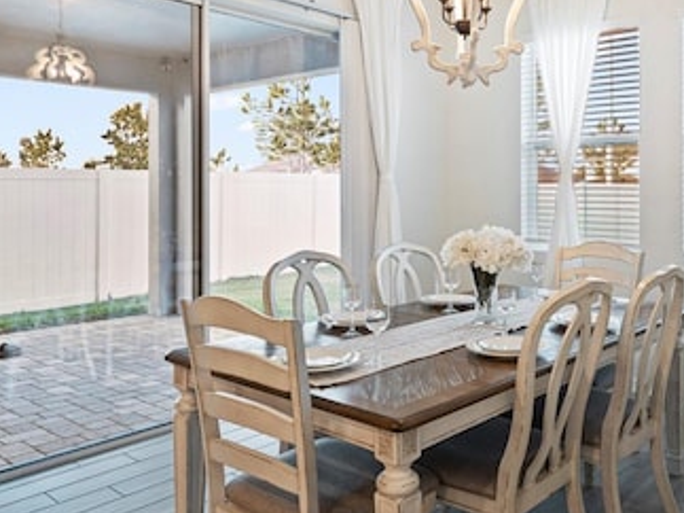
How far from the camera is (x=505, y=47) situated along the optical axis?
2584mm

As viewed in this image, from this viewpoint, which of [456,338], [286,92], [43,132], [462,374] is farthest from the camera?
[286,92]

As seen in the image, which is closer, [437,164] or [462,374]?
[462,374]

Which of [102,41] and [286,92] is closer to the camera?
[102,41]

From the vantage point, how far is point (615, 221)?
4.05 metres

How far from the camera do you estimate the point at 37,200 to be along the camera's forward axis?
11.1ft

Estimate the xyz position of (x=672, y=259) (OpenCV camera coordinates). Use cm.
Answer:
(194, 2, 376)

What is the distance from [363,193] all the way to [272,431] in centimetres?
285

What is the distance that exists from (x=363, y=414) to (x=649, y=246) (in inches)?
112

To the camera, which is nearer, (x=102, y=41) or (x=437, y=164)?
(x=102, y=41)

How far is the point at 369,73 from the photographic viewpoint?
170 inches

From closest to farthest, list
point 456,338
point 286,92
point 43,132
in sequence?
point 456,338
point 43,132
point 286,92

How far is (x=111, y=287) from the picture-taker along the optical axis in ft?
12.0

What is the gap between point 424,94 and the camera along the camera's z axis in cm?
477

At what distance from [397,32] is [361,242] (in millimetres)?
1404

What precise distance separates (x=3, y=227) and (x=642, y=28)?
352 centimetres

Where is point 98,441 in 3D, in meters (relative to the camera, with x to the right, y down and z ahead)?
(-1.13, 0.88, 3.54)

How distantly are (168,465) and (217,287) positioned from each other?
995 mm

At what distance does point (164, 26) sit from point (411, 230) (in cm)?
203

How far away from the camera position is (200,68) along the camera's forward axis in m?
3.76

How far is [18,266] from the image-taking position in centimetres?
336

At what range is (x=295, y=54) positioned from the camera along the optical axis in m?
4.23

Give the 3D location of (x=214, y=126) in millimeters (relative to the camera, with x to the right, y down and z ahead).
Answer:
(-677, -720, 3860)
